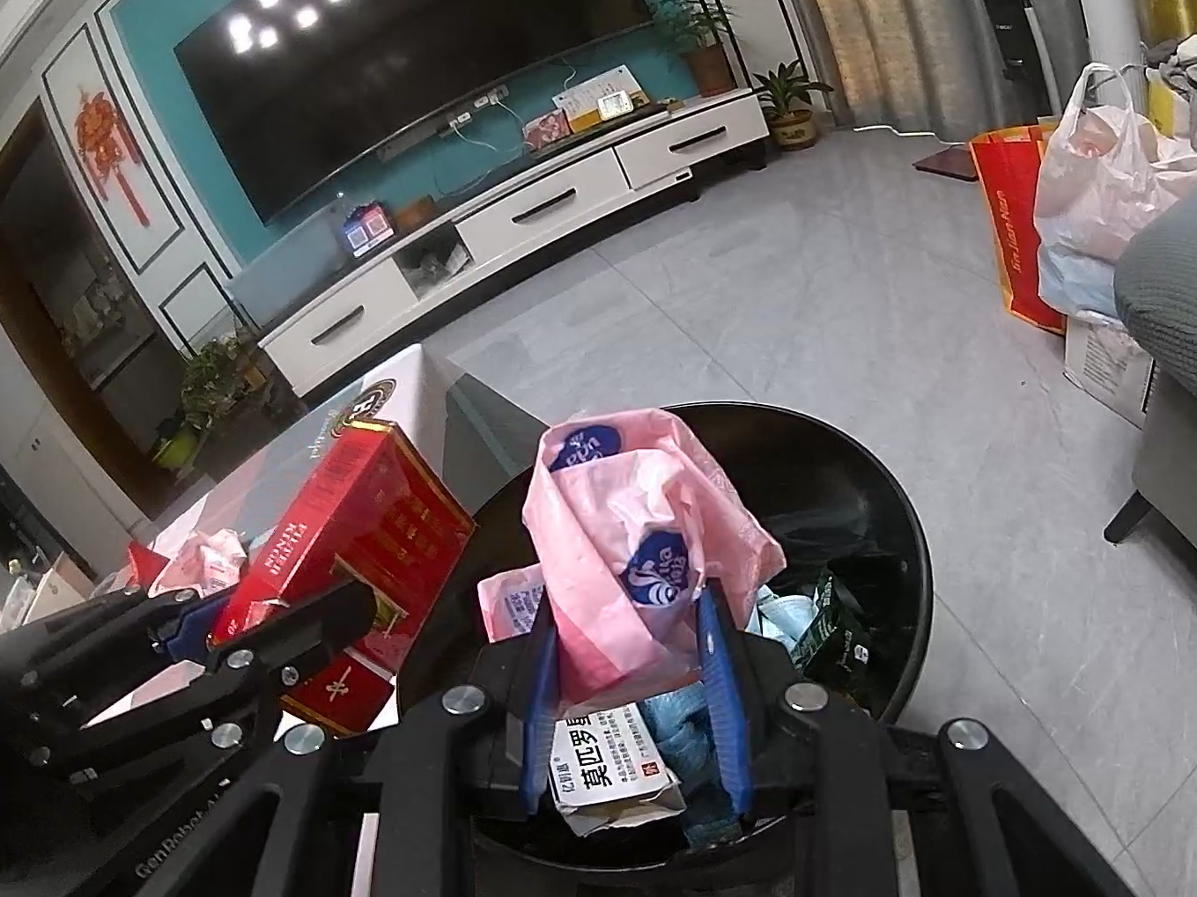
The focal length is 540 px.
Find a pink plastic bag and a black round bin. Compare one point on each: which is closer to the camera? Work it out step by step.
Pink plastic bag: pixel (633, 512), depth ≈ 11.1 cm
Black round bin: pixel (819, 493), depth ≈ 24.8 cm
Compare the depths: 11.1 < 24.8
Closer to the camera: pink plastic bag
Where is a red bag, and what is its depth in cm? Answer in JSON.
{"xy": [1005, 155], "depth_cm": 62.6}
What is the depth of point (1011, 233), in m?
0.714
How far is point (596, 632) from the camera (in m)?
0.101
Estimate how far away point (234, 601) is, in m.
0.118
